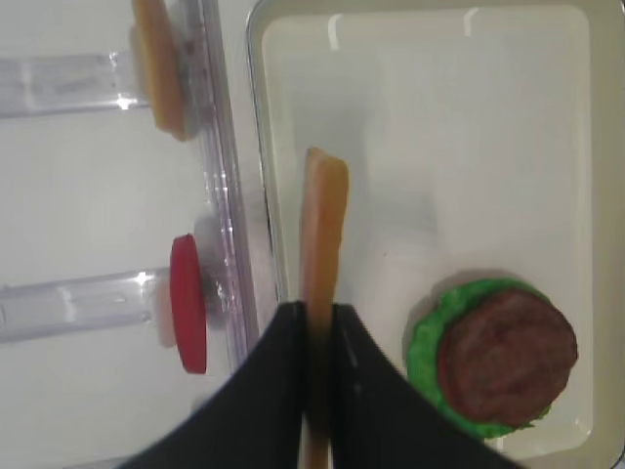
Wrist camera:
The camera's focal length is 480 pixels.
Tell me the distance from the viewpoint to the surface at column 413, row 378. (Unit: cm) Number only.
32.7

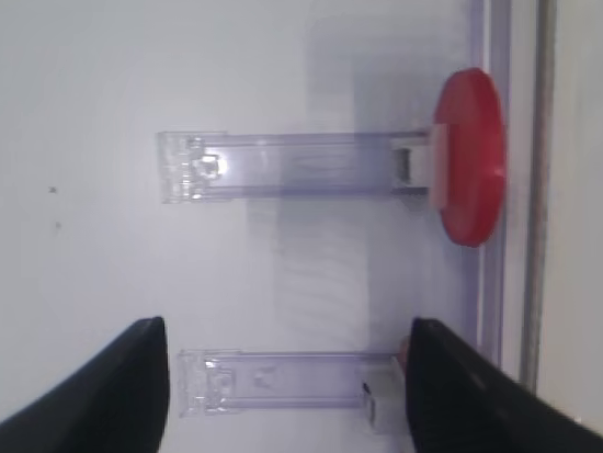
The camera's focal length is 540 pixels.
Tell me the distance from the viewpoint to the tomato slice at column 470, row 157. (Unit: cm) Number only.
22.7

